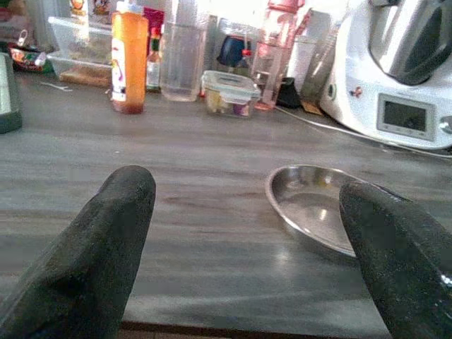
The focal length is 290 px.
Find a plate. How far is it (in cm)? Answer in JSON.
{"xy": [313, 207], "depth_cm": 30.9}
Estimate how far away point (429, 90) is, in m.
0.600
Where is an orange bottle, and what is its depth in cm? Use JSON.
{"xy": [129, 61], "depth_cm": 43.4}
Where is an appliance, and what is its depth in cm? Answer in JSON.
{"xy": [395, 70], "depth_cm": 59.5}
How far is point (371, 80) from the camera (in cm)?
59.1
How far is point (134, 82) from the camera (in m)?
0.454
